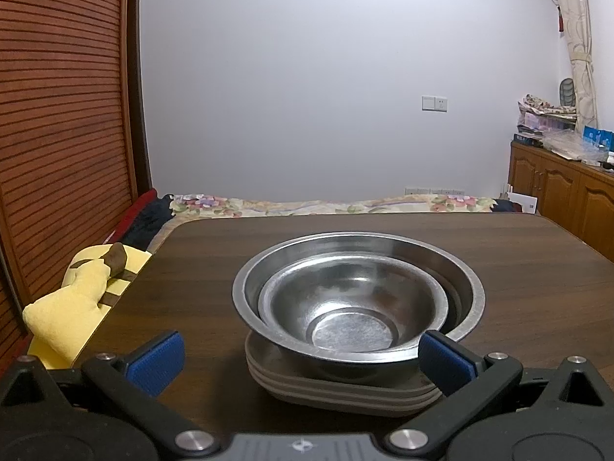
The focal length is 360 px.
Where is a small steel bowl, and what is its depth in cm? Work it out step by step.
Location: (353, 317)
Edges: (258, 300), (447, 303)
Span in the image = √((447 − 258)² + (303 − 300)²) = 189 px
True span ≈ 13.6 cm
Depth = focal length × true span / span in the image = 360 × 13.6 / 189 = 25.9 cm
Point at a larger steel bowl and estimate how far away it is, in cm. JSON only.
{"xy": [458, 275], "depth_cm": 26.2}
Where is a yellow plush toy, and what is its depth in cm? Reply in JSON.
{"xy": [77, 297], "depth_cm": 46.7}
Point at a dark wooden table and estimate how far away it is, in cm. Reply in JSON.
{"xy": [545, 273], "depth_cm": 40.0}
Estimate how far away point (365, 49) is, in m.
1.93
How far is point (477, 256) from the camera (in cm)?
45.6
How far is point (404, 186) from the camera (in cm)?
228.1
